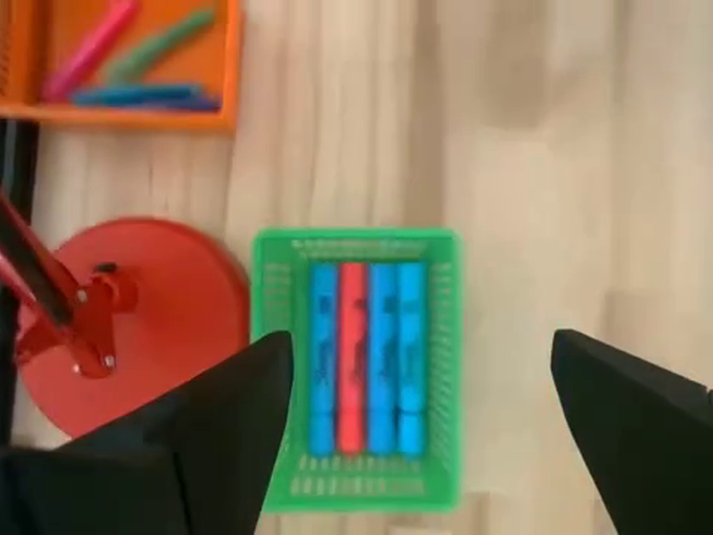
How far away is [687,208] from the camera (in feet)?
1.03

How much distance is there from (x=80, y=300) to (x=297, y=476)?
0.501 ft

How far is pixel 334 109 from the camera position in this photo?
1.075 feet

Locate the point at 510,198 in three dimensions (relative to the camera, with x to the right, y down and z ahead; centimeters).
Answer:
(10.4, -4.7, 31.9)

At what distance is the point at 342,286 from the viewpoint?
0.987 feet

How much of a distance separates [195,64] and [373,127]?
0.13 m

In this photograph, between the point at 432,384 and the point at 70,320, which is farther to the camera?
the point at 432,384

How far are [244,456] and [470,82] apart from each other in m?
0.31

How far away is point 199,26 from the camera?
0.33 metres

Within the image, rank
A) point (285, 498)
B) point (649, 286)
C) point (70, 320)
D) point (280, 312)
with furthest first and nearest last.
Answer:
1. point (649, 286)
2. point (280, 312)
3. point (285, 498)
4. point (70, 320)

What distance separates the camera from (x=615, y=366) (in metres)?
0.08

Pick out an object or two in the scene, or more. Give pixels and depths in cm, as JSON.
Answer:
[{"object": "green bin", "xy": [441, 370], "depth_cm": 27.7}]

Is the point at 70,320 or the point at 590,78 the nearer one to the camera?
the point at 70,320

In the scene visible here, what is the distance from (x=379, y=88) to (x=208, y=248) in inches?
6.13

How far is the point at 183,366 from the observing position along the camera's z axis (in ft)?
0.97

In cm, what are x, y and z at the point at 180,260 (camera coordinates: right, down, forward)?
(-10.8, -0.4, 30.2)

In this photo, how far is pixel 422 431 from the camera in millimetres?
296

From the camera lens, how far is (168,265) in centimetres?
30.1
